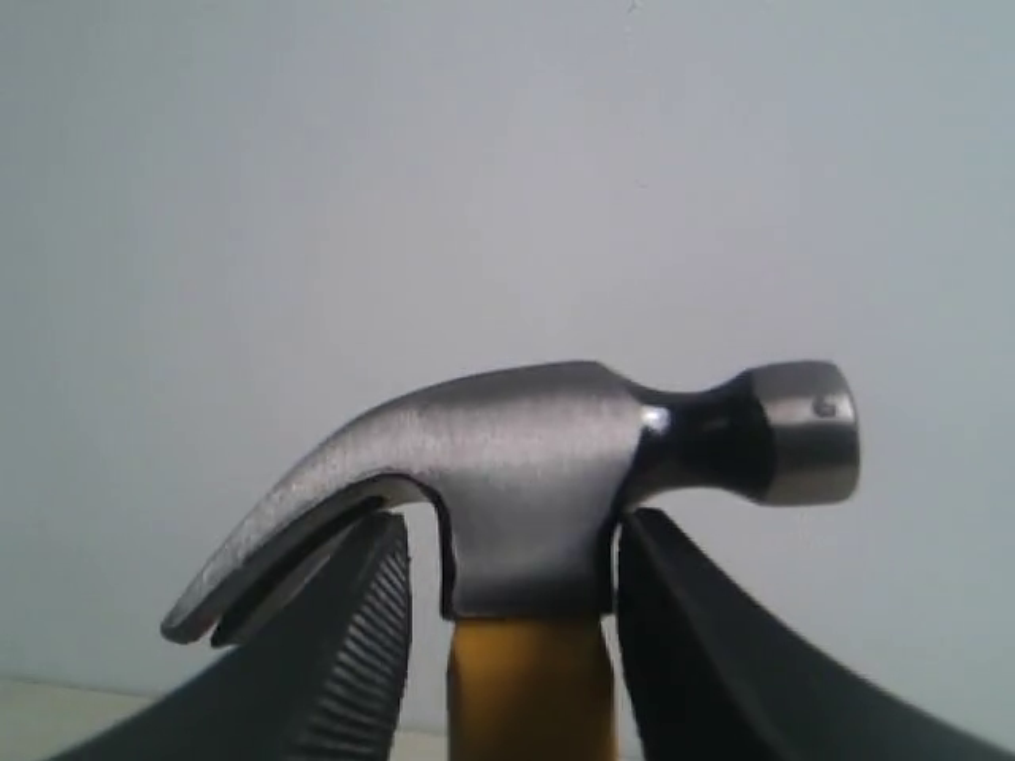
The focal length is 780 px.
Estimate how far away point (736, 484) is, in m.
0.105
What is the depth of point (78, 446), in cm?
59.4
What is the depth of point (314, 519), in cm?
11.6
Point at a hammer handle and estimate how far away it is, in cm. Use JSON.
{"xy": [530, 682], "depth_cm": 10.9}
